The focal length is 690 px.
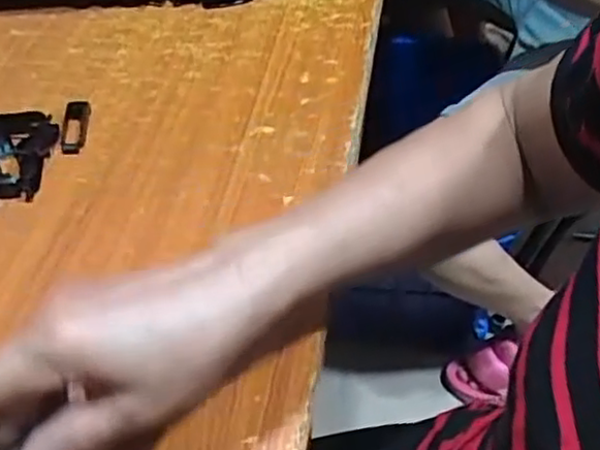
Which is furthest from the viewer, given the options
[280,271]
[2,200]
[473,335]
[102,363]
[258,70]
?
[473,335]

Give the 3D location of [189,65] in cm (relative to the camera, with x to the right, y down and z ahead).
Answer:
(-9.5, -13.8, 59.5)

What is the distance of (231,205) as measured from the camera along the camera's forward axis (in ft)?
1.584

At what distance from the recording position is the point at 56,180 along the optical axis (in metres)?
0.501

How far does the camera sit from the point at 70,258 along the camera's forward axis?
0.448m

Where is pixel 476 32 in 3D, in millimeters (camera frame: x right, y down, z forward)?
(297, -324, 1157)

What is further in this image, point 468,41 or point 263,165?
point 468,41

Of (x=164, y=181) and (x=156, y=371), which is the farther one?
(x=164, y=181)

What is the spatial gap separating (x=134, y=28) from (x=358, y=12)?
206 millimetres

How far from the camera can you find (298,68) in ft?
1.921

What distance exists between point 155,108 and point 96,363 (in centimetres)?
30.9

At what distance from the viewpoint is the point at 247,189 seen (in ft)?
1.618

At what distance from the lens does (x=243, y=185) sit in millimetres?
497

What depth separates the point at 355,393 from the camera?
103.9 centimetres

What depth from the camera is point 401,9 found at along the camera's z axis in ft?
3.453

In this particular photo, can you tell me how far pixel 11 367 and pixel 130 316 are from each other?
0.166ft

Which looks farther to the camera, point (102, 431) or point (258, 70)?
point (258, 70)

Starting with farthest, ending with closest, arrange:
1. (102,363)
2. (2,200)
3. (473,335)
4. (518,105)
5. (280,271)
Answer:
(473,335) > (2,200) > (518,105) > (280,271) > (102,363)

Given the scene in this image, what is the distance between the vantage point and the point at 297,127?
539 millimetres

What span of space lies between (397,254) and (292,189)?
152 millimetres

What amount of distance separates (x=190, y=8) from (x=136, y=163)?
214mm

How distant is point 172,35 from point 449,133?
32.6cm

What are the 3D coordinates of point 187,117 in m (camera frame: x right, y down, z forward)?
(-0.089, -0.086, 0.548)
